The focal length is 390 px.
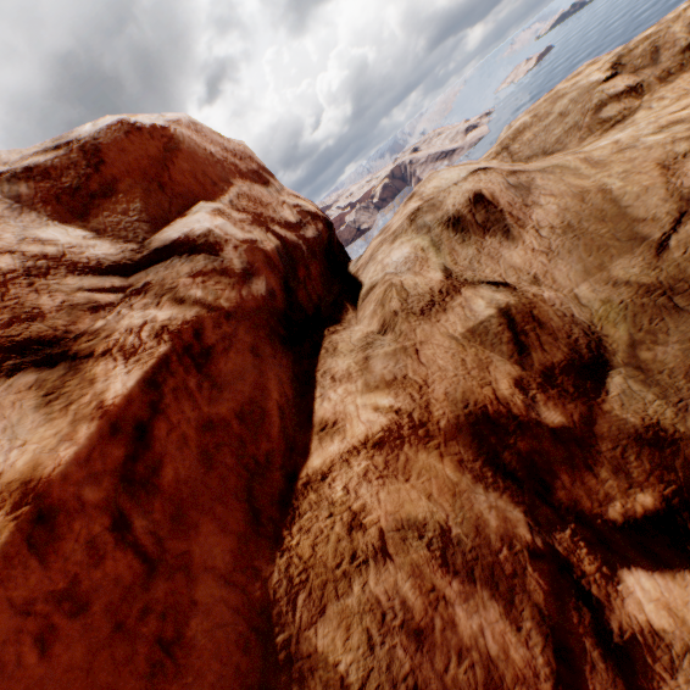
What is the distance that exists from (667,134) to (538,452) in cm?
415

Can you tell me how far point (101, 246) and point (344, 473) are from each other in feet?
10.4

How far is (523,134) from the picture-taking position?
8131 millimetres

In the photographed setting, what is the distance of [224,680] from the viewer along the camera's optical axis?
2.13m

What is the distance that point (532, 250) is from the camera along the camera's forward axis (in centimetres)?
469

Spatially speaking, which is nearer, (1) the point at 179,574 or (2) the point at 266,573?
(1) the point at 179,574

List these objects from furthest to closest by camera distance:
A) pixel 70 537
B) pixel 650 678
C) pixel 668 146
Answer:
1. pixel 668 146
2. pixel 650 678
3. pixel 70 537

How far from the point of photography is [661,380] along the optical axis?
3.29 metres

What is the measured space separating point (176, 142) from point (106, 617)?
4930 millimetres

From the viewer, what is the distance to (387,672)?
1946 mm

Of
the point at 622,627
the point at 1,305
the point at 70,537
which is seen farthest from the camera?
the point at 1,305

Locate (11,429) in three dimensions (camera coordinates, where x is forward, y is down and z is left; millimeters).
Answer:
(2239, 485, 1891)

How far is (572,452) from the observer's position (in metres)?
3.14

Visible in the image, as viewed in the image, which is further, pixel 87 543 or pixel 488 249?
pixel 488 249

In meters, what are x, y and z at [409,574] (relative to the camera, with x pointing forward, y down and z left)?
(2.30, 1.39, -0.39)

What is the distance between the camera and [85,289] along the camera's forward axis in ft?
10.7

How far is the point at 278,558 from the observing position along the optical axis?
2.50 m

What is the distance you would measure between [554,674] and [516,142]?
349 inches

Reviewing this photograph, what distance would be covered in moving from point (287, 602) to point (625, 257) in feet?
14.4

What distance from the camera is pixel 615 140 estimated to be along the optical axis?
5338 mm

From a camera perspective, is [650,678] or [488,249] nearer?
[650,678]

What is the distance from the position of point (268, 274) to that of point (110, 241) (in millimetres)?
1587

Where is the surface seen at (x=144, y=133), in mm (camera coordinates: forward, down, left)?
(4795, -2509, 2378)
